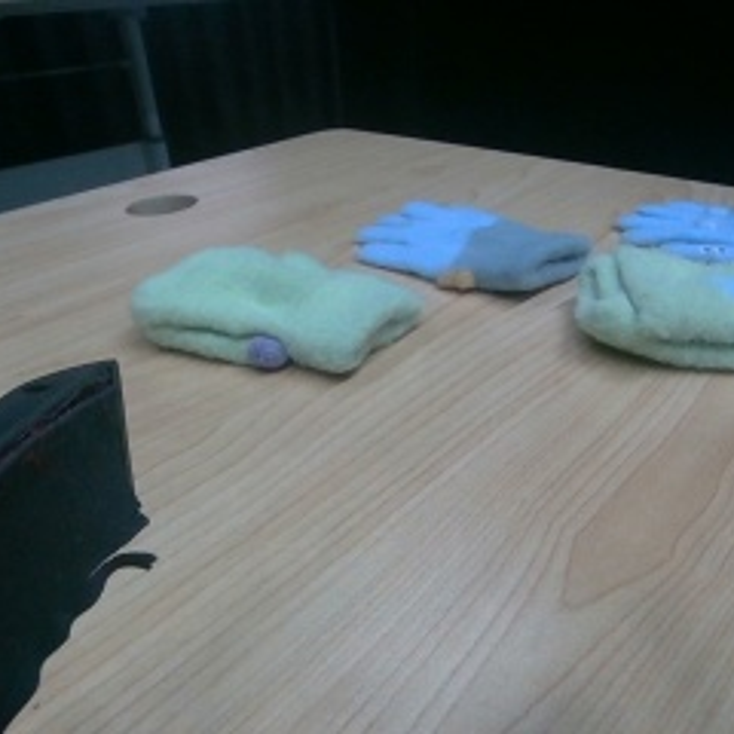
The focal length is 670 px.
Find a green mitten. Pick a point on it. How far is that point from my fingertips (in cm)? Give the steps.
Where the fingertips would meet: at (444, 411), depth ≈ 11.4 cm
Green mitten: at (252, 307), depth ≈ 27.1 cm
Forward = object depth - fingertip depth = 27.1 - 11.4 = 15.7 cm
Right of the fingertips ≈ -6.5 cm
Down from the fingertips ≈ -3.2 cm
Total distance = √(forward² + right² + down²) = √(15.7² + (-6.5)² + (-3.2)²) = 17.3 cm
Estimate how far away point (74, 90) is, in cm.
164.2
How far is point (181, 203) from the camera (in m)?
0.470
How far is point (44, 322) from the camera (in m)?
0.311
